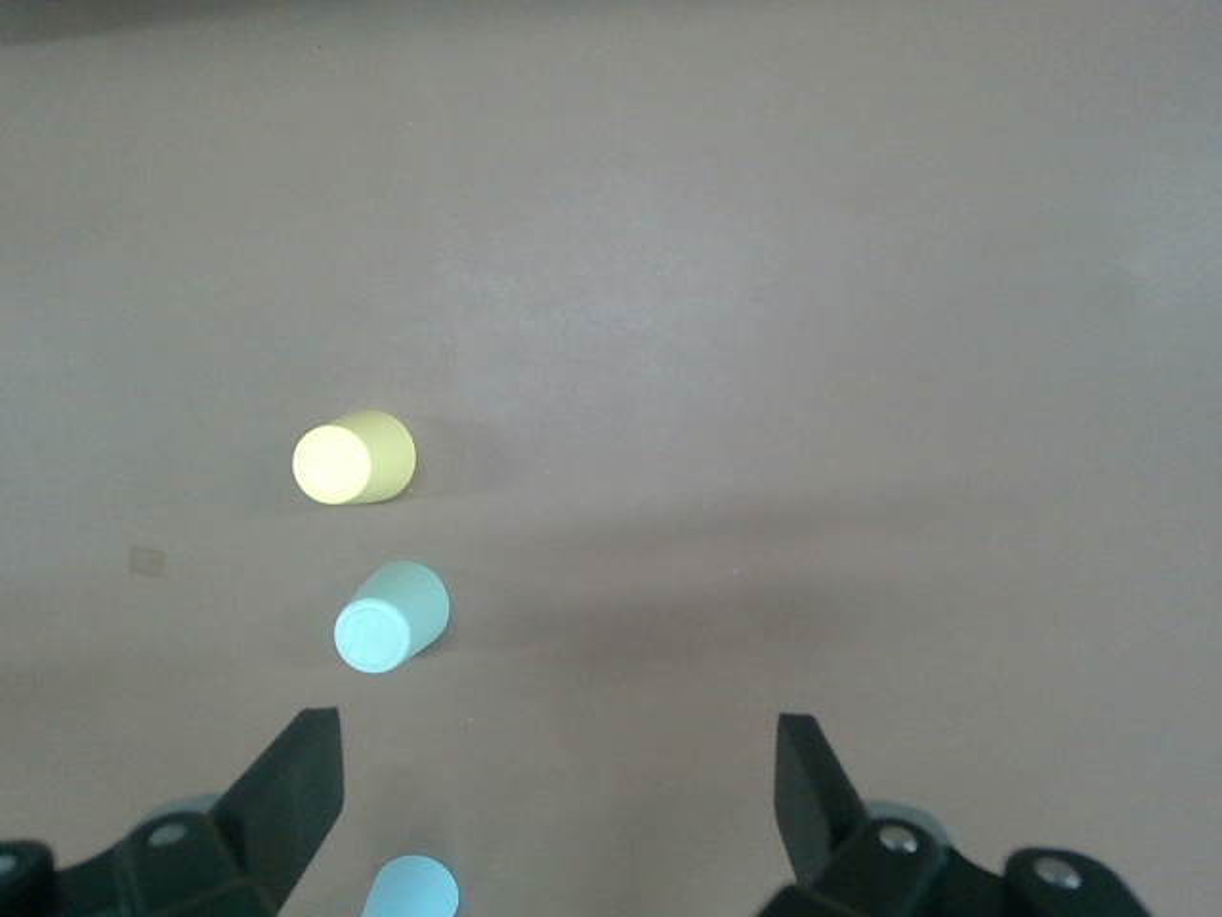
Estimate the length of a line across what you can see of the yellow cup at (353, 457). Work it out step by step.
Actual size ~ 9.6 cm
Endpoints: (293, 457), (415, 457)
Size in pixels = 415 - 293 = 122 px
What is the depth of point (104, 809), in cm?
63.7
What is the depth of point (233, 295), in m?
0.596
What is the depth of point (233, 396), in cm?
60.4
